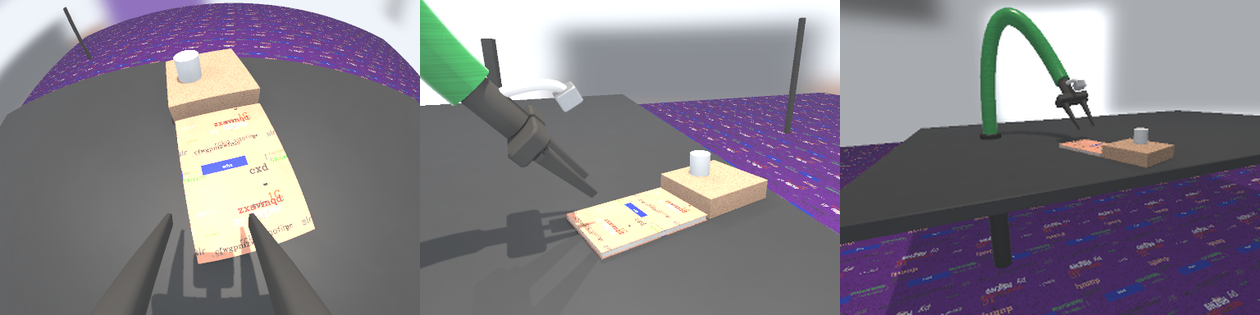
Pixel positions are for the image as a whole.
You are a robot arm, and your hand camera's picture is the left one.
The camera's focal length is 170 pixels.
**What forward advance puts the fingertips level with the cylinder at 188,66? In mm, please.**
124 millimeters

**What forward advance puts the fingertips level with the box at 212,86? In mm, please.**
135 millimeters

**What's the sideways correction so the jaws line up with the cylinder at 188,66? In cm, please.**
3.0 centimeters to the left

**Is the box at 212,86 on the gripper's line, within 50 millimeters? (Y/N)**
N

